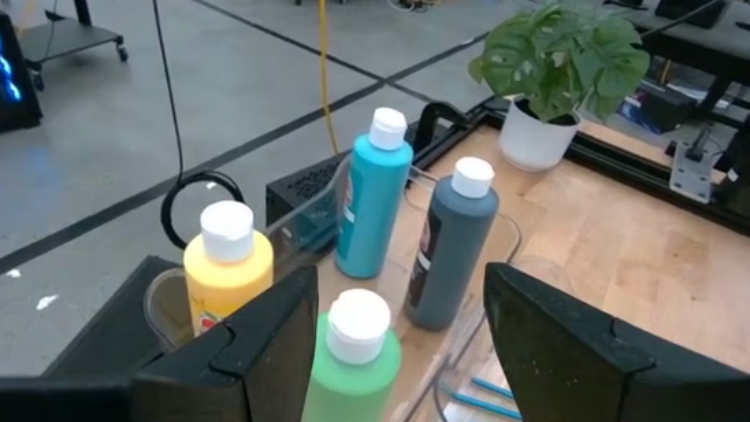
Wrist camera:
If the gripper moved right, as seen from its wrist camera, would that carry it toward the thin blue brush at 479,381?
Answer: yes
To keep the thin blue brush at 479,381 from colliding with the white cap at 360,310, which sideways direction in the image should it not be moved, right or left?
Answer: left
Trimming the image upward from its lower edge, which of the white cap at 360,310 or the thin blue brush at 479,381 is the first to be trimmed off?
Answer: the thin blue brush
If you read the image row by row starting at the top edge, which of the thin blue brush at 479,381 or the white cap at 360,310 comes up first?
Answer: the white cap
